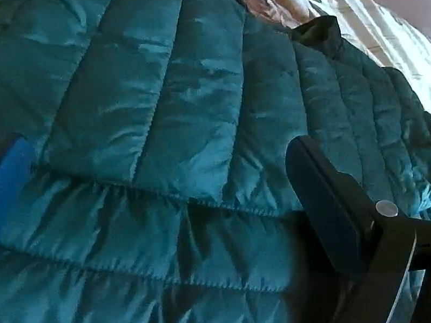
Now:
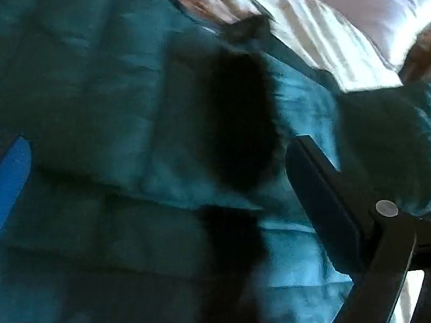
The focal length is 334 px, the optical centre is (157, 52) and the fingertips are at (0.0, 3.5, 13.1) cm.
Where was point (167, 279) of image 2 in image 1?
[257, 294]
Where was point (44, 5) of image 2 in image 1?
[112, 12]
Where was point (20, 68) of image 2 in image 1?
[92, 77]
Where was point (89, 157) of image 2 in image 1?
[172, 167]
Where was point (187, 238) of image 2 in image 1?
[280, 248]
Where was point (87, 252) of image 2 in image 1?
[171, 269]
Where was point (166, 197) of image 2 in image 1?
[255, 206]
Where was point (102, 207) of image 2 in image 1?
[187, 220]
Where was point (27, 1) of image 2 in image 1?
[93, 10]
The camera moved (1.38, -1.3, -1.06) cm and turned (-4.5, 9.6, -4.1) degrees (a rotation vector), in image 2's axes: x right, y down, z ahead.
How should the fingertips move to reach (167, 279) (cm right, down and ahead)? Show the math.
Same point in image 1: (257, 294)
Lens distortion: too large to triangulate
Depth ≈ 15.0 cm
Right of the camera ≈ 0.5 cm
Down from the camera ≈ 12.3 cm
Offset = (right, down, depth) − fingertips = (0.5, 12.3, 15.0) − (0.0, 3.5, 13.1) = (0.5, 8.8, 1.9) cm
Would closing now pinch that exact spot? no
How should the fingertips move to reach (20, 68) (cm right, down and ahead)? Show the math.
Same point in image 1: (92, 77)
Lens distortion: small
With the camera's turn undone = (92, 77) rotated by (4.5, -9.6, 4.1) degrees = (31, 44)
Disparity in y = 44 − 68 = -24 px
Pixels from centre = 44 − 52 = -8 px
Depth = (focal length × move down − pixels from centre × move ahead) / disparity = (334 × (-1.3) − (-8) × (-1.06)) / (-24) = (-434.2 − 8.48) / (-24) = -442.68 / (-24) = 18.4 cm
Right of the camera ≈ -8.1 cm
Down from the camera ≈ 1.0 cm
Offset = (right, down, depth) − fingertips = (-8.1, 1.0, 18.4) − (0.0, 3.5, 13.1) = (-8.1, -2.5, 5.3) cm
Would closing now pinch that exact spot? no
